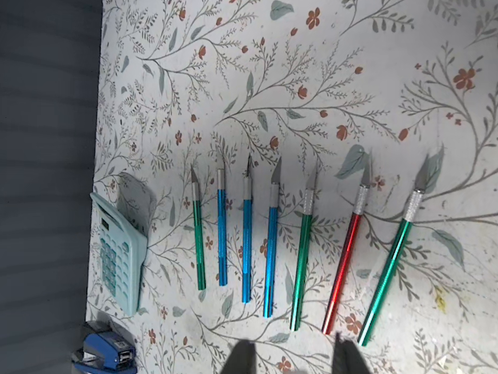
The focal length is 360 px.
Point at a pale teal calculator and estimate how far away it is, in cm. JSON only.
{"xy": [123, 243], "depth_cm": 48.4}
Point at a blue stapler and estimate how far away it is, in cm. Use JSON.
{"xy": [109, 354], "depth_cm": 49.9}
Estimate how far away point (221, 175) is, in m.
0.383
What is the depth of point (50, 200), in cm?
63.5
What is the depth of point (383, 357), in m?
0.254
